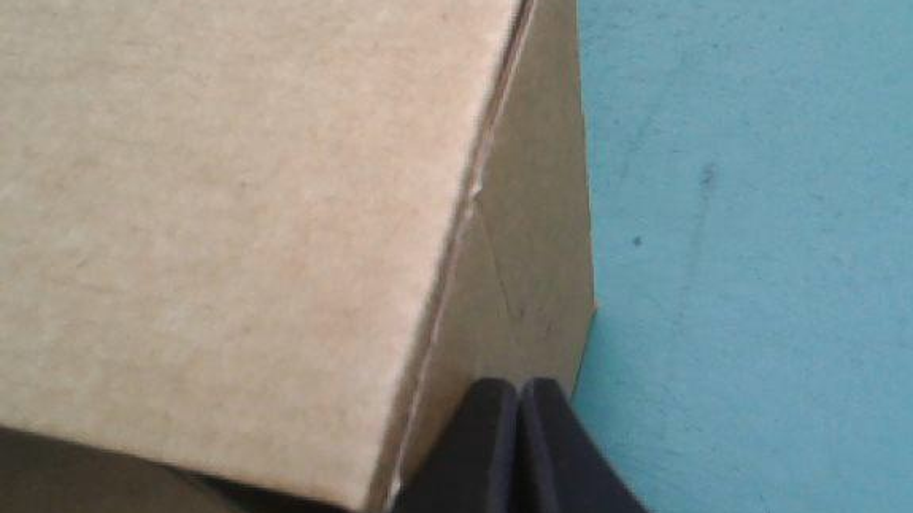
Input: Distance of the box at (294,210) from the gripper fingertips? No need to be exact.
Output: Approximately 50 millimetres.
